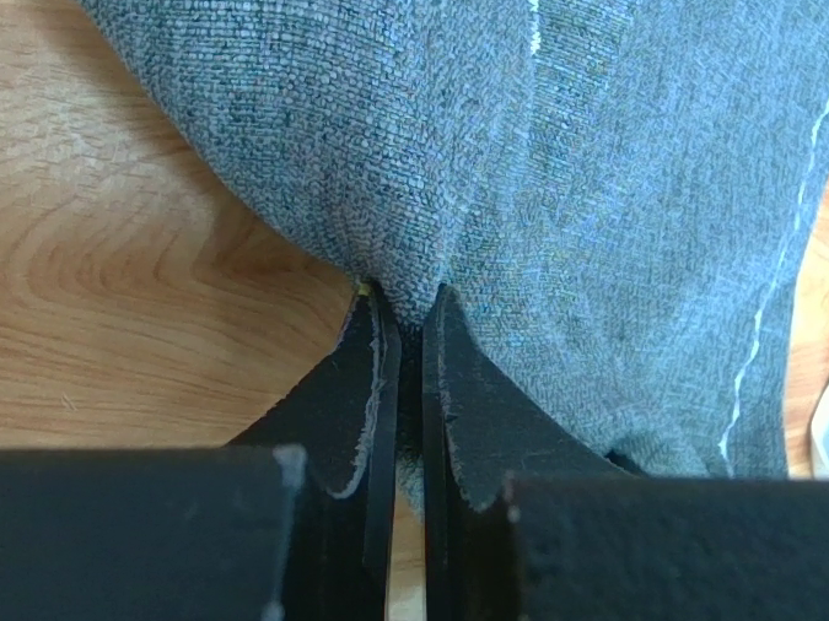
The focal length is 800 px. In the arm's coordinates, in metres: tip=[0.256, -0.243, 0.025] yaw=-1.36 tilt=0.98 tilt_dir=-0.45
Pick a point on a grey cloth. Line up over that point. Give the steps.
Grey cloth: pixel (484, 10)
Where the gripper would land: (355, 292)
Gap right in the picture ≈ 0.019 m
Gap up in the picture ≈ 0.056 m
Picture right, in the arm's axes = (cos(yaw), sin(yaw)) = (cos(-1.36), sin(-1.36)) = (0.209, -0.978)
Picture up, in the arm's axes = (-sin(yaw), cos(yaw)) = (0.978, 0.209)
Move = gap right × picture right + gap up × picture up = 0.019 × (0.209, -0.978) + 0.056 × (0.978, 0.209) = (0.059, -0.007) m
Target = tip + move = (0.256, -0.243) + (0.059, -0.007) = (0.315, -0.250) m
Length of the move = √(0.059² + (-0.007)²) = 0.059 m
Lined up before the move (within 0.02 m)? 0.059 ≥ 0.02, so no
